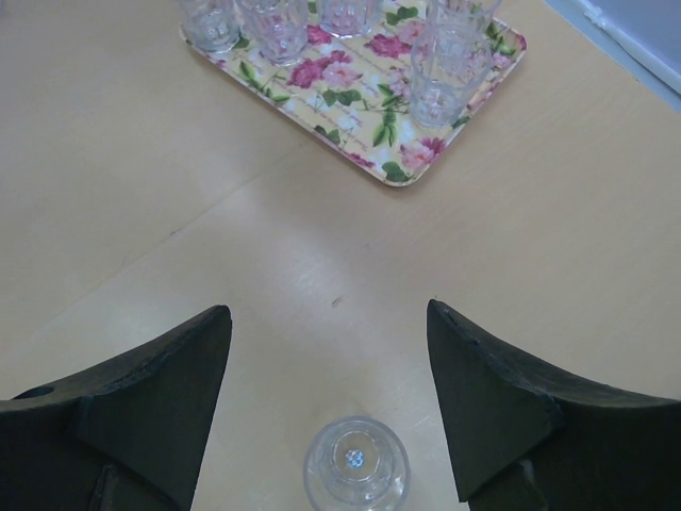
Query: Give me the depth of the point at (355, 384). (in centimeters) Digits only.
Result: 33.1
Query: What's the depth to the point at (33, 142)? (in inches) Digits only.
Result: 16.0
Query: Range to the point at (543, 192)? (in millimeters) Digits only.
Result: 374
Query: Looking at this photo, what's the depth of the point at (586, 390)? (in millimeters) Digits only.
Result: 72
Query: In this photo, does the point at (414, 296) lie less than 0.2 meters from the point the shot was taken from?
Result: no
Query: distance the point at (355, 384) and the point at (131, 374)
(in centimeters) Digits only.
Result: 26.3
